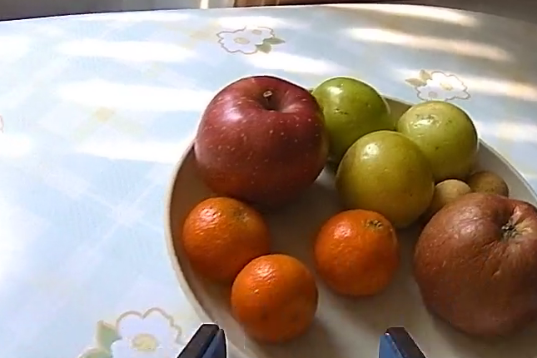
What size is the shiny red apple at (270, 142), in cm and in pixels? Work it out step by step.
Real span ≈ 6.0 cm
Edge pixels: (199, 122), (327, 159)
Apparent span = sqrt((327 - 199)^2 + (159 - 122)^2) = 133 px
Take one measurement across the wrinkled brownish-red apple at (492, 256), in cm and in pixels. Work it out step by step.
Real span ≈ 6.4 cm
Edge pixels: (449, 325), (526, 202)
Apparent span = sqrt((526 - 449)^2 + (325 - 202)^2) = 145 px
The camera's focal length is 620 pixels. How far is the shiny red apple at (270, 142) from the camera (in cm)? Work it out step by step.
Distance = focal length * real span / apparent span = 620 * 6.0 / 133 = 28.0 cm
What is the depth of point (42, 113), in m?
0.33
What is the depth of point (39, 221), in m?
0.28
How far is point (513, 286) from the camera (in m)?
0.25
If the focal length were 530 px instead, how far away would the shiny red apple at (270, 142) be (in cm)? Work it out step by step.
Distance = focal length * real span / apparent span = 530 * 6.0 / 133 = 23.9 cm
